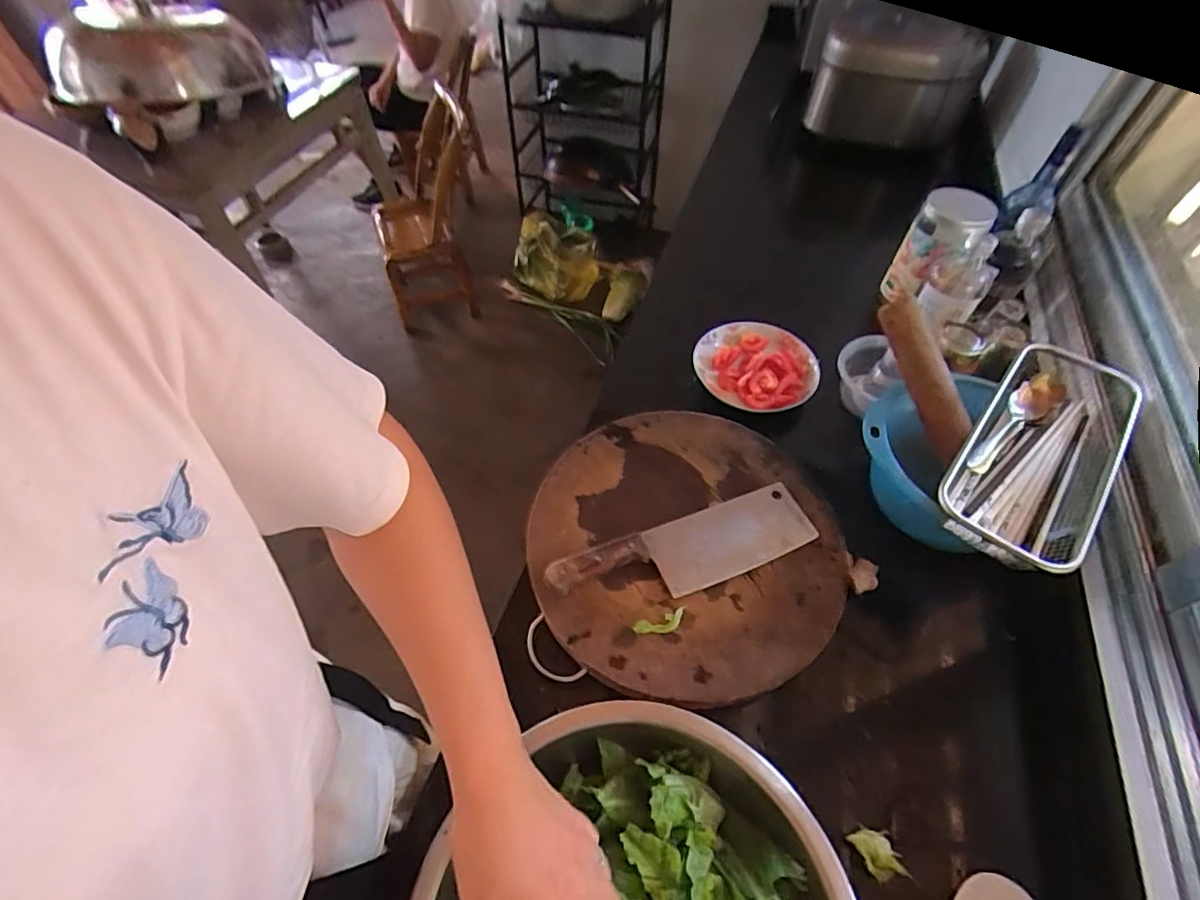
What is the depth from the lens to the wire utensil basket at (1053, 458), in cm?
55.0
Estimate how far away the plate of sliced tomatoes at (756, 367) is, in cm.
78.3
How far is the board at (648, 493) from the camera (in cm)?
60.1
